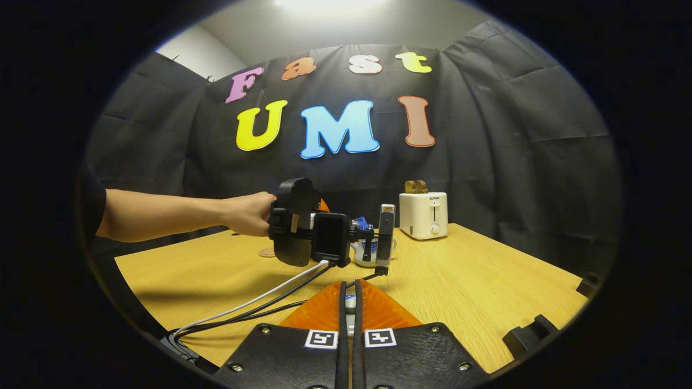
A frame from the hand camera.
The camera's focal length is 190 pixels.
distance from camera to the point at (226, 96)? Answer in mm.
822 millimeters

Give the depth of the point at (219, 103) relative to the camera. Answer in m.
0.812 meters

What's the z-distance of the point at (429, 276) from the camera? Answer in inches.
11.4 inches

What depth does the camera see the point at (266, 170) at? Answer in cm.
80.6 centimeters

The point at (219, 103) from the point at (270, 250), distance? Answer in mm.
1087 millimeters

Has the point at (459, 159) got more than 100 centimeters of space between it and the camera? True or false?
false

